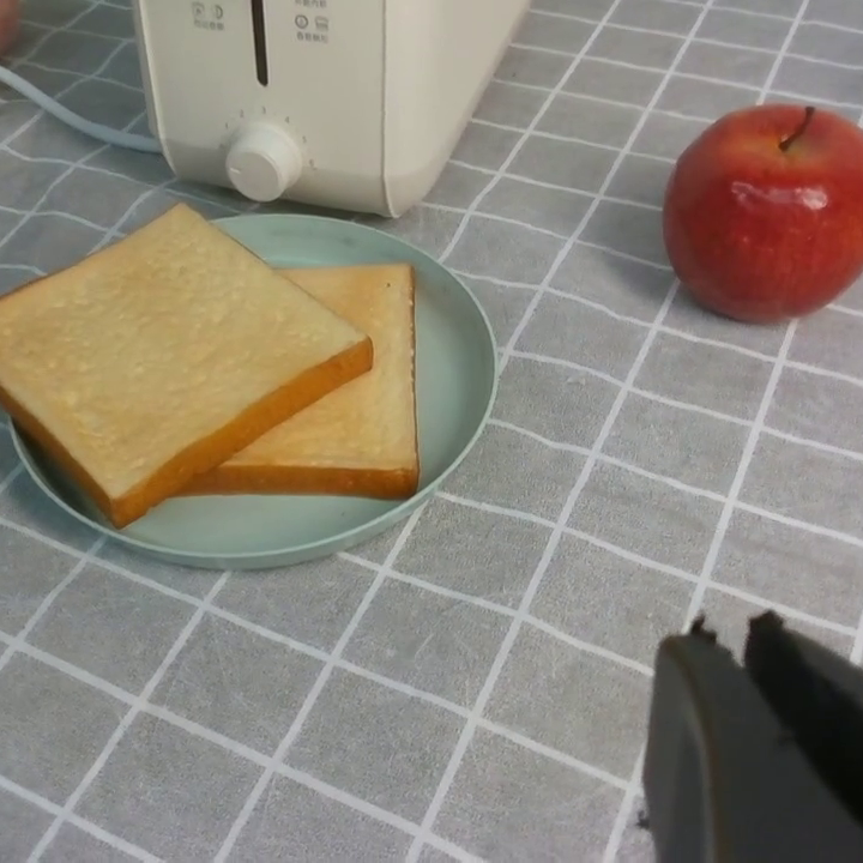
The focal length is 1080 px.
**Which way should the camera turn, left or right, for the red apple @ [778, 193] to leave the frame before whatever is at the centre of the current view does?**
Left

**Someone facing the camera is told to glance toward the mint-green plate @ [240, 531]. With 12 o'clock straight ahead, should they glance nearer 3 o'clock or 9 o'clock?**
3 o'clock

